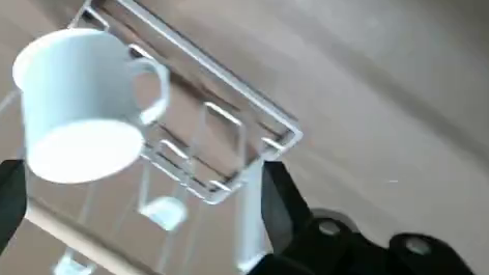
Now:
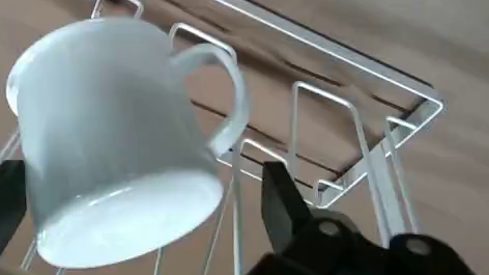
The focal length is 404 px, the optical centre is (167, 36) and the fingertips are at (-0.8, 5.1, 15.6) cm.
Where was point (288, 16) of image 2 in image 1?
[209, 53]
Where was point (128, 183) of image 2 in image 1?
[89, 120]
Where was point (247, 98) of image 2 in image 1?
[169, 102]
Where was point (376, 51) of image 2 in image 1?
[265, 90]
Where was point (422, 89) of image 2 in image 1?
[291, 122]
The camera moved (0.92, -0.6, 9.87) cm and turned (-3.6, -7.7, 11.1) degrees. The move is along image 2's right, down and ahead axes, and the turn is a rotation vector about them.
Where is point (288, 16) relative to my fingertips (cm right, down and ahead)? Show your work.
Same point in image 1: (209, 53)
Lens distortion: small
Corrected for the turn = (209, 53) rotated by (3.6, 7.7, -11.1) degrees = (265, 14)
Parallax in x = 265 - 288 = -23 px
Pixels from centre = 265 - 167 = 98 px
Depth = (focal length * move right - pixels from centre * move ahead) / parallax = (404 * 0.92 - 98 * 9.87) / (-23) = (371.68 - 967.26) / (-23) = -595.58 / (-23) = 25.9 cm
Right of the camera = (x - centre x) * depth / focal length = (288 - 167) * 25.9 / 404 = 7.8 cm
Down from the camera = (y - centre y) * depth / focal length = (16 - 36) * 25.9 / 404 = -1.3 cm
From the fingertips = (right, down, depth) - fingertips = (7.8, -1.3, 25.9) - (-0.8, 5.1, 15.6) = (8.6, -6.4, 10.3) cm
Would the fingertips close on that exact spot? no
